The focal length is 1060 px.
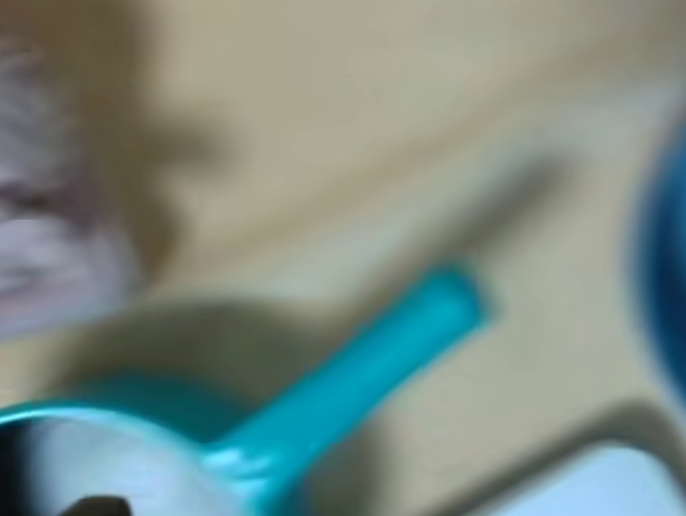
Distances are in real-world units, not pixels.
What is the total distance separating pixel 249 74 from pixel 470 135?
3.06 inches

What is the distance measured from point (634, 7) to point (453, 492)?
17.5cm

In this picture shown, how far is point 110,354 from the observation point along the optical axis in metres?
0.38

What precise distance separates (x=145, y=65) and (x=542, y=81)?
13.4 centimetres

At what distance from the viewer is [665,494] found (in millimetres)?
355

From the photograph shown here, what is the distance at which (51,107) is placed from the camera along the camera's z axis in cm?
32.4

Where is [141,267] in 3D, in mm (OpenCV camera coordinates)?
(-69, 3, 373)

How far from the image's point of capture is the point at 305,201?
1.199ft

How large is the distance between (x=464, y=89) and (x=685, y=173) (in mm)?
78

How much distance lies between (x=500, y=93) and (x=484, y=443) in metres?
0.12

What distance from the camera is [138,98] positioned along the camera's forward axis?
1.217 ft

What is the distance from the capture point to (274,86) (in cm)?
36.4

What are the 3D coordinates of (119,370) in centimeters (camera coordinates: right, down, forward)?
(-7.8, 4.0, 37.8)

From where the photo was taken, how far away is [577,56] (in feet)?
1.15

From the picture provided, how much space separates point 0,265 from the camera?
32.3 cm

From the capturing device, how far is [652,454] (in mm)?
358

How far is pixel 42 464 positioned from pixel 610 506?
0.648 feet

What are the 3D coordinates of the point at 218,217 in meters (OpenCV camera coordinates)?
(-0.043, -0.014, 0.370)
